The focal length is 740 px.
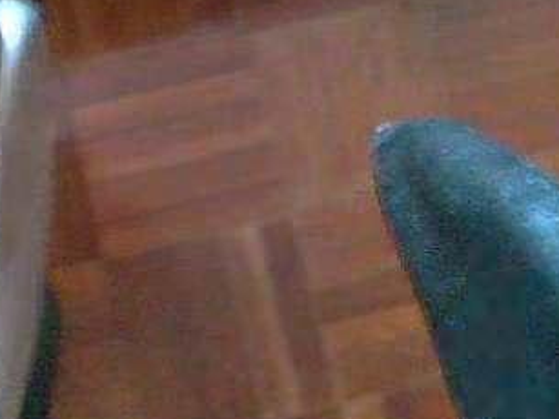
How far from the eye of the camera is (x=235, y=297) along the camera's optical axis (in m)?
0.504

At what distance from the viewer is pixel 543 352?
2.75 inches

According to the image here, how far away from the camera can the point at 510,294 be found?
0.240 feet

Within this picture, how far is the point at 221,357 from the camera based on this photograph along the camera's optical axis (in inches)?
19.71

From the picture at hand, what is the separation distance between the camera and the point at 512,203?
7.5cm

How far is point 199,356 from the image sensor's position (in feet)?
1.629

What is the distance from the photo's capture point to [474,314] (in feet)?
0.268

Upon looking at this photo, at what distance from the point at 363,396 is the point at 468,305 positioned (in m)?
0.460

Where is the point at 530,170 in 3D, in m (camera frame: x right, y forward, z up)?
(0.026, 0.081, 0.004)

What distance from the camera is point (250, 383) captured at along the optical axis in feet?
1.659

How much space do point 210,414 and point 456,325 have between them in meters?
0.433

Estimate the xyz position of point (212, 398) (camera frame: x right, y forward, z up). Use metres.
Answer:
(-0.046, 0.498, -0.123)

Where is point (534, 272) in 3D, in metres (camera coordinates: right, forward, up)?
(0.022, 0.069, -0.005)

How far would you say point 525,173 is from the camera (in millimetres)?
79
